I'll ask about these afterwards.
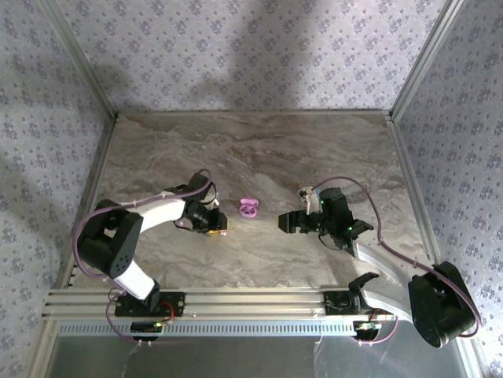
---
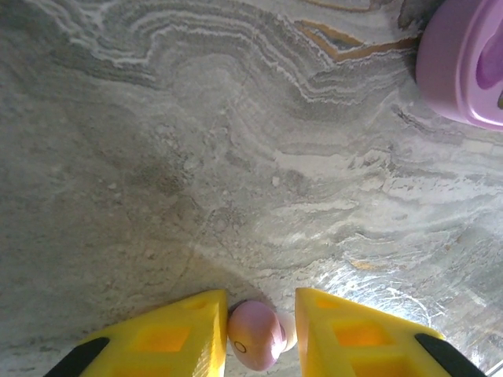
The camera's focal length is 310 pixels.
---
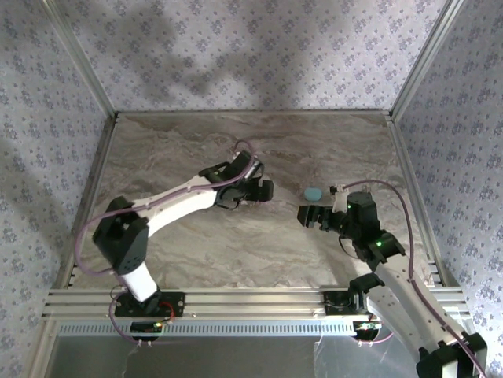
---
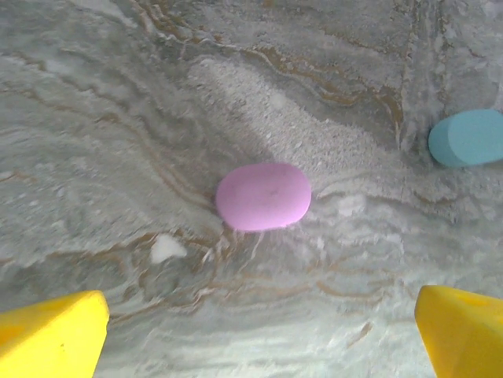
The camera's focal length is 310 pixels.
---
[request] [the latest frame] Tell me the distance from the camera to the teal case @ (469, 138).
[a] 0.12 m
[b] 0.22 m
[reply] [b]
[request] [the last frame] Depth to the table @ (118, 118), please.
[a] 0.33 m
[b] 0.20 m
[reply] [b]
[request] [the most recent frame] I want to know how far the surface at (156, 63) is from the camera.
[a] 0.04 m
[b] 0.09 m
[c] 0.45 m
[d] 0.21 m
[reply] [d]
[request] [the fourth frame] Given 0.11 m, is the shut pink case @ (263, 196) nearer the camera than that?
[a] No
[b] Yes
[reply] [a]
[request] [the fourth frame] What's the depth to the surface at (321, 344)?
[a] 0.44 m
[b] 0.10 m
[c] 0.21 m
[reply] [c]
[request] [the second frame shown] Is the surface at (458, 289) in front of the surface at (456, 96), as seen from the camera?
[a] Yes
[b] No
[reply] [b]
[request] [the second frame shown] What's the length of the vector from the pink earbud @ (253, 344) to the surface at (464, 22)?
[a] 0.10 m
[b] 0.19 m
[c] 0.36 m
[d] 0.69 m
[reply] [a]
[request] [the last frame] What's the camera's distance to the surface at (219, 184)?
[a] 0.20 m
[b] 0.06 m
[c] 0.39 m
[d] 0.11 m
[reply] [a]
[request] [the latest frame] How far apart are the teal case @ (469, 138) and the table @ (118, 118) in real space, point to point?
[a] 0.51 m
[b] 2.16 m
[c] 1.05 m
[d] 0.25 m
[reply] [d]
